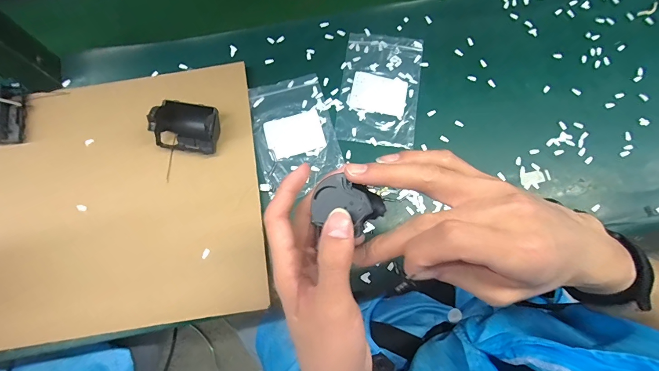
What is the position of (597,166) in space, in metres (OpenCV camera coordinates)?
(0.331, -0.024, 0.409)

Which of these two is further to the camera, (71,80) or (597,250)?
(71,80)

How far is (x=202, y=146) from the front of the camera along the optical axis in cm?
39.9

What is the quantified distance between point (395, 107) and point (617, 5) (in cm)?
35.2

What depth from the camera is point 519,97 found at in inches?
16.86

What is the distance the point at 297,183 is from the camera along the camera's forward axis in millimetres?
245

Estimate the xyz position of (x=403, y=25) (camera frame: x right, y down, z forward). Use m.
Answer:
(0.101, -0.216, 0.449)

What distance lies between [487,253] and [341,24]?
1.250ft

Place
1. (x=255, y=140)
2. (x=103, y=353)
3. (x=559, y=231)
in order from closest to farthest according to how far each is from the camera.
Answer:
(x=559, y=231) < (x=255, y=140) < (x=103, y=353)

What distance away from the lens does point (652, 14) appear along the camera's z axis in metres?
0.448

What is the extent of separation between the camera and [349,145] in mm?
412

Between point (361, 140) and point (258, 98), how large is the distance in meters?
0.144

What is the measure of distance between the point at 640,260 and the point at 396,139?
0.250 meters

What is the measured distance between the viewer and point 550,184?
0.401 meters

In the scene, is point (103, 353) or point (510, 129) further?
point (103, 353)

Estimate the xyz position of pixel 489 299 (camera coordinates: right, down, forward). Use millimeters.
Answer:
(100, 71, 207)

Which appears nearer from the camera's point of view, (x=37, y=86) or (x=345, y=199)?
(x=345, y=199)

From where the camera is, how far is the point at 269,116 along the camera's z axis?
42.0cm

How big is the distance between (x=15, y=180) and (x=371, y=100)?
1.480 feet

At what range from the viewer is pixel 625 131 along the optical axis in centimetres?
41.6

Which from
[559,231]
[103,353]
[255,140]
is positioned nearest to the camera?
[559,231]

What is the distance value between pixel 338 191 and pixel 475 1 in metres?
0.390

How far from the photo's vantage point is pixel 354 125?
42.0 centimetres
